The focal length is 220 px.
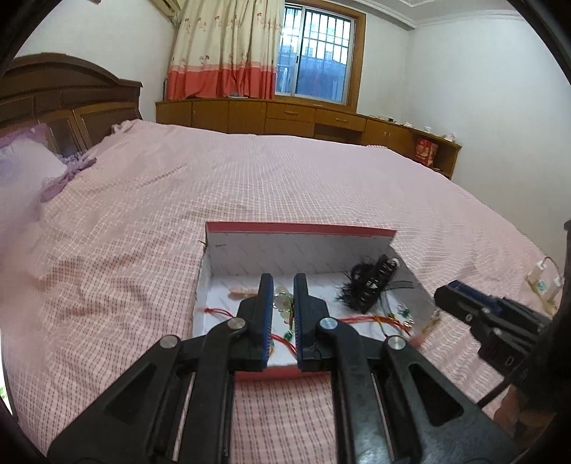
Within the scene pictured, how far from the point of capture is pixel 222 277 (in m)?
0.299

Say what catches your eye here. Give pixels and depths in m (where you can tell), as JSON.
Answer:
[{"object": "pink bed", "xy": [143, 221], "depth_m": 0.365}, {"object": "black hair clip", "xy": [371, 286], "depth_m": 0.264}, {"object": "bead bracelet", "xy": [284, 303]}, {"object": "red box", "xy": [300, 228], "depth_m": 0.282}]

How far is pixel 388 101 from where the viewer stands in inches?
94.52

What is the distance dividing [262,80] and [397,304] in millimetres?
2397

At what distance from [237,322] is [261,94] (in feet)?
7.984

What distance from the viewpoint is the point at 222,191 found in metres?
0.511

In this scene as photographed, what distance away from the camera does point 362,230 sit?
294 mm

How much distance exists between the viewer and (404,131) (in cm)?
199.4

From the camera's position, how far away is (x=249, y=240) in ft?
0.922

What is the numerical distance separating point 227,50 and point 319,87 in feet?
4.093

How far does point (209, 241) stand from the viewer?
27.2 cm

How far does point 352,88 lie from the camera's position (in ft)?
7.556

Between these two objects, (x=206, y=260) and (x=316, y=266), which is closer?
(x=206, y=260)

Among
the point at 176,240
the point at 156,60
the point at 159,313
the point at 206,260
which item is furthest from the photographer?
the point at 156,60

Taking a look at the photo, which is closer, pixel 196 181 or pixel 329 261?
pixel 329 261

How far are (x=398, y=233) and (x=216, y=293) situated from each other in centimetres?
38.9

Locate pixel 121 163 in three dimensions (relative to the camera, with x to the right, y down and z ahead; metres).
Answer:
(-0.551, -0.221, 0.578)

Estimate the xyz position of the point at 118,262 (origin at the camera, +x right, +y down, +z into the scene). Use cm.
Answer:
(-24.5, 5.2, 25.9)
